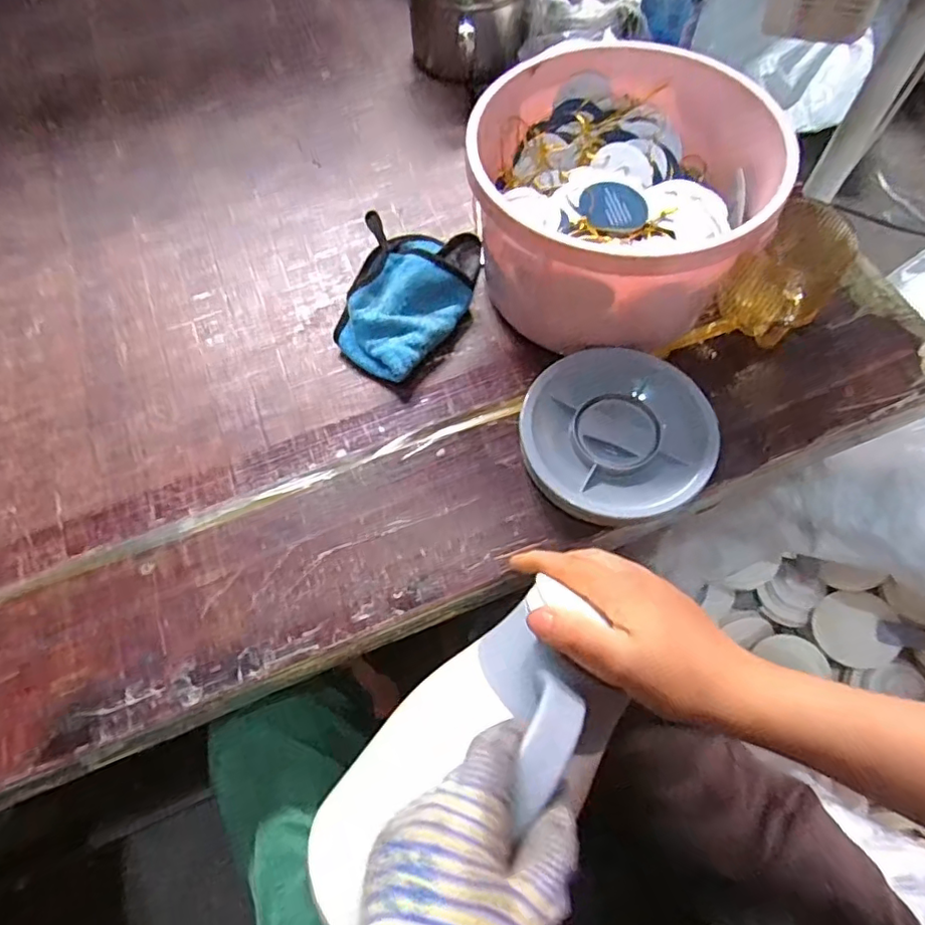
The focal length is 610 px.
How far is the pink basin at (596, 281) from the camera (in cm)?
48.3
